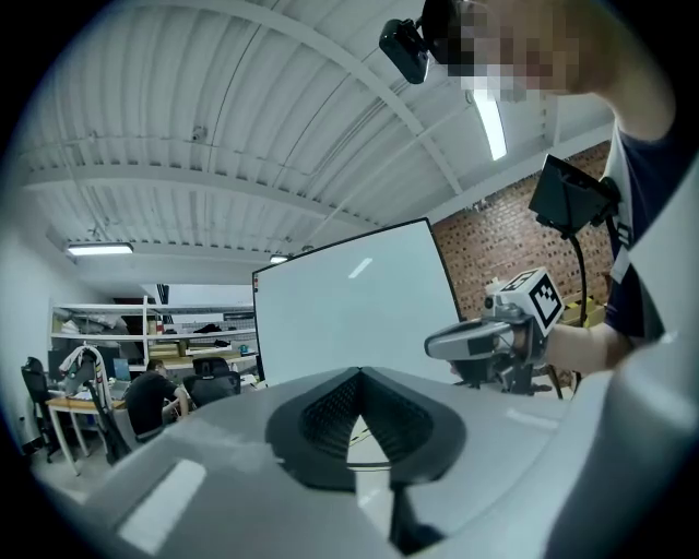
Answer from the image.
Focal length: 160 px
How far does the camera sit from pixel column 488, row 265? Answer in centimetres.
186.8 centimetres, roughly.
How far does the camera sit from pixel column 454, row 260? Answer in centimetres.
218.7 centimetres, roughly.
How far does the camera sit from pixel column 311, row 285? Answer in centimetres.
92.3 centimetres, roughly.
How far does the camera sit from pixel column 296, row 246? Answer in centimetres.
283.7 centimetres, roughly.
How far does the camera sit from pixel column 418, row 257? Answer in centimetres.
82.8 centimetres, roughly.
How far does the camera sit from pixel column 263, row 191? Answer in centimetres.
154.3 centimetres, roughly.
